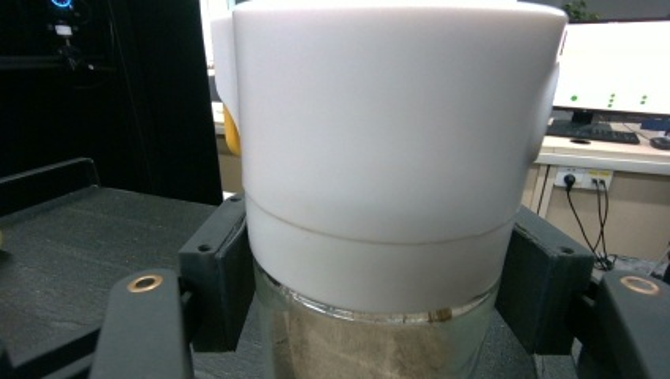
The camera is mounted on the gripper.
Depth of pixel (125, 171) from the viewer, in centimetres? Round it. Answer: 140
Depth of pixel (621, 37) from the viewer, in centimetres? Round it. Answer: 140
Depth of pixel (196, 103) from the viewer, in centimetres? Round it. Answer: 122
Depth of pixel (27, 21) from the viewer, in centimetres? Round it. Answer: 109
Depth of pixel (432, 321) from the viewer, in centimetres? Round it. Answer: 7
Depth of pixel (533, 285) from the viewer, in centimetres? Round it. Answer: 8
